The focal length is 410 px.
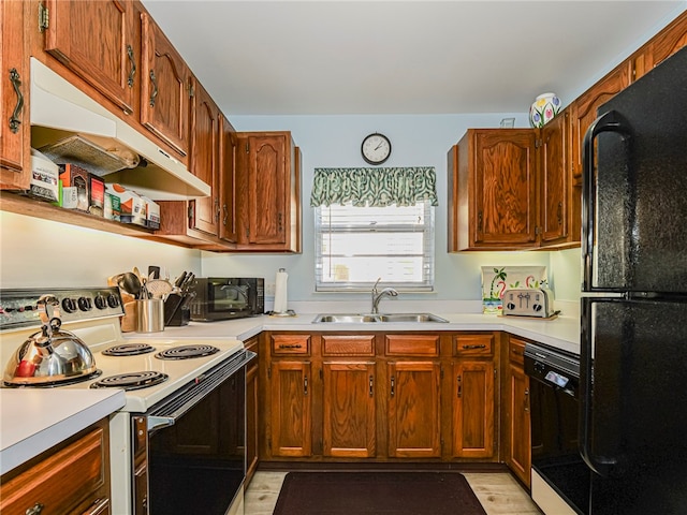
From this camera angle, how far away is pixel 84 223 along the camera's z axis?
1676 millimetres

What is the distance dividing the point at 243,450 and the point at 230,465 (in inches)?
8.9

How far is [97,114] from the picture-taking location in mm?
1157

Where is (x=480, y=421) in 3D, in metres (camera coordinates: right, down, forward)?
(0.83, 0.99, 2.47)

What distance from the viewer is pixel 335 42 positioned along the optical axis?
2168 mm

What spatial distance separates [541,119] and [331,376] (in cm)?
218

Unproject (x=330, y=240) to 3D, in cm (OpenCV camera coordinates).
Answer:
(-11, -13, 320)

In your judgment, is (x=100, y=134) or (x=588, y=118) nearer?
(x=100, y=134)

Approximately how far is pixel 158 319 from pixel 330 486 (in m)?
1.33

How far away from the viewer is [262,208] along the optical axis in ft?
9.31

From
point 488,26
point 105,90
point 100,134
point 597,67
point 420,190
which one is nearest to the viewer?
point 100,134

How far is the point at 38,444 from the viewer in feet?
2.48

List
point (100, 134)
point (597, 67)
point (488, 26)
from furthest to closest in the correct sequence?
point (597, 67) → point (488, 26) → point (100, 134)

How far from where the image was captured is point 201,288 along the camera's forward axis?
102 inches

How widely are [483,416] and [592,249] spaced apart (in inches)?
67.2

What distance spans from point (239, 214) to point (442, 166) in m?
1.58

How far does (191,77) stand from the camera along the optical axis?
2.10m

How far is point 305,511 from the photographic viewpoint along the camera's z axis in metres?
2.07

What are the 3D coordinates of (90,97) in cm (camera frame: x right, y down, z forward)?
(-80, -51, 129)

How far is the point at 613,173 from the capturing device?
3.40ft

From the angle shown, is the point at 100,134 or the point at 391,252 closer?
the point at 100,134

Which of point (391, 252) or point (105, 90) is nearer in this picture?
point (105, 90)

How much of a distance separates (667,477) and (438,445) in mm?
1748
